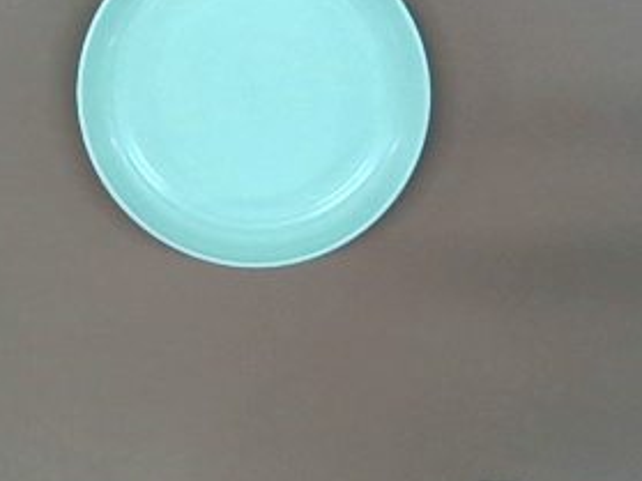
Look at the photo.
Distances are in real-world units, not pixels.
- measured distance point (x=385, y=14) to point (x=42, y=28): 19.7 cm.
- camera-nearest of point (x=265, y=406) and point (x=42, y=28): Point (x=42, y=28).
- point-to-point distance point (x=245, y=173)–point (x=281, y=84): 5.8 cm.
- camera-to-point (x=601, y=95) distance: 52.2 cm.
- point (x=385, y=14) range from camera: 48.7 cm.
